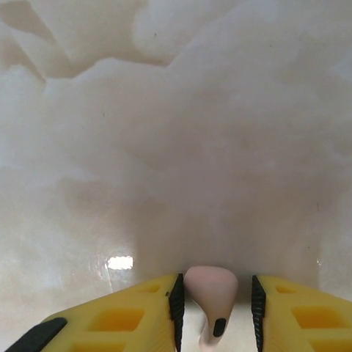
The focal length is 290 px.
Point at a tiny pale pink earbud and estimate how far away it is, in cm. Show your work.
Location: (211, 290)
Endpoints: (207, 266), (223, 334)
Apparent size = sqrt((223 - 207)**2 + (334 - 266)**2) = 70 px
Actual size ~ 2.2 cm
Distance from the camera = focal length * actual size / apparent size = 290 * 2.2 / 70 = 9.1 cm
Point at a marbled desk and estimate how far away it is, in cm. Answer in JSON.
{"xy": [217, 146], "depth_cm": 8.2}
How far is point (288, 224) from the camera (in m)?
0.087
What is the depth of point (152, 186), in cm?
8.5
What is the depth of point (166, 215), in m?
0.087
